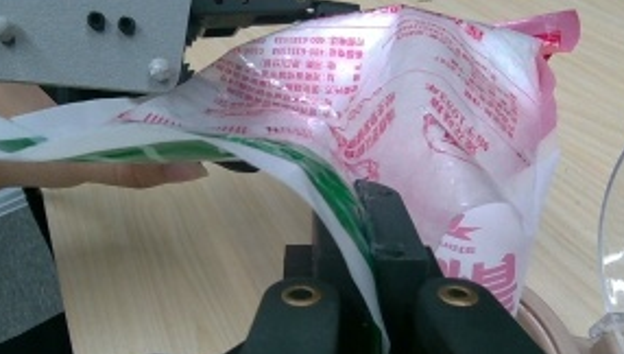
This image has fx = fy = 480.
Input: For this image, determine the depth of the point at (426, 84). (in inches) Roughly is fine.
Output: 6 inches
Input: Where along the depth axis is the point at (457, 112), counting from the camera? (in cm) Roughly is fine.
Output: 15 centimetres
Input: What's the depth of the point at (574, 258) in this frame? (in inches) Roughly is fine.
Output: 10 inches
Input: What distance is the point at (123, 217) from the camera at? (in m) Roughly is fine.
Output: 0.32 metres
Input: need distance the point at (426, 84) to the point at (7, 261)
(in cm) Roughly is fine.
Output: 124 centimetres
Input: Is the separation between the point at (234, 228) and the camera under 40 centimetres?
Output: yes
